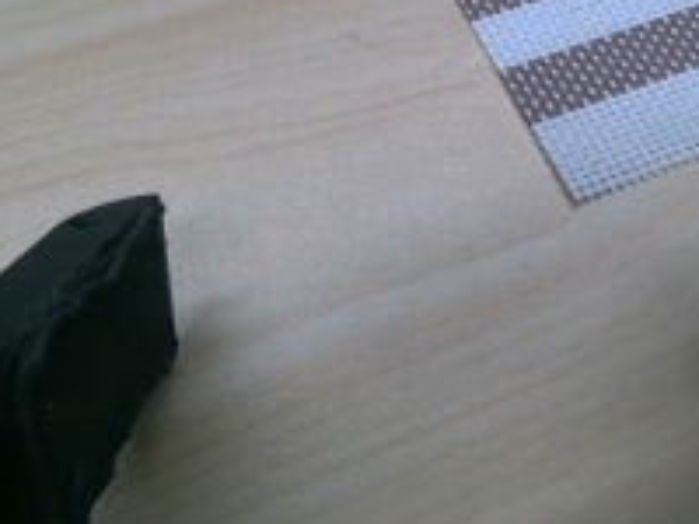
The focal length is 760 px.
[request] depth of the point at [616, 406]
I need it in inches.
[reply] around 4 in
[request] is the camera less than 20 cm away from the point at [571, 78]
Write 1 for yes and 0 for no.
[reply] 1
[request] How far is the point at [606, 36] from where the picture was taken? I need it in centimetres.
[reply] around 12 cm
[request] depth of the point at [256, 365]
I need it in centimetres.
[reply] around 11 cm
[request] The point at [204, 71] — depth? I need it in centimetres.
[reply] around 13 cm
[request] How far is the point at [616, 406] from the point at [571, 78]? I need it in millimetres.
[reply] around 54 mm
